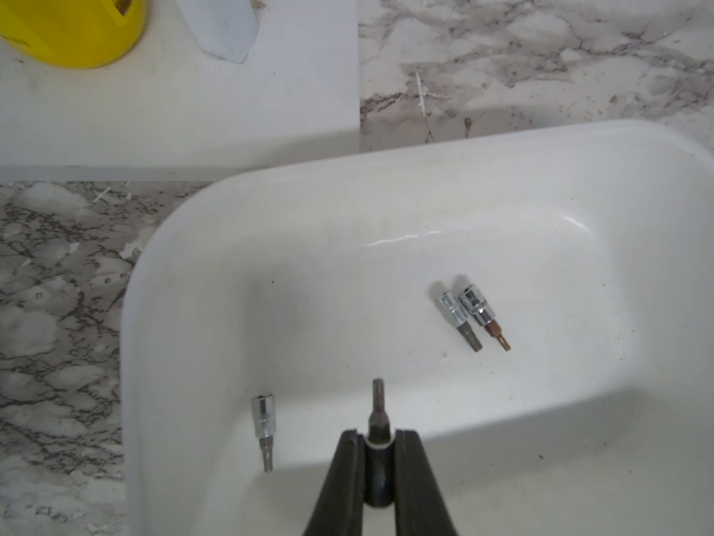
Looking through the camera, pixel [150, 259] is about 11cm away.
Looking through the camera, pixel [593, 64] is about 20cm away.
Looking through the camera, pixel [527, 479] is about 16cm away.
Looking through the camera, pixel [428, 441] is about 16cm away.
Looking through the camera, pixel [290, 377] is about 16cm away.
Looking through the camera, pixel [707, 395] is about 13cm away.
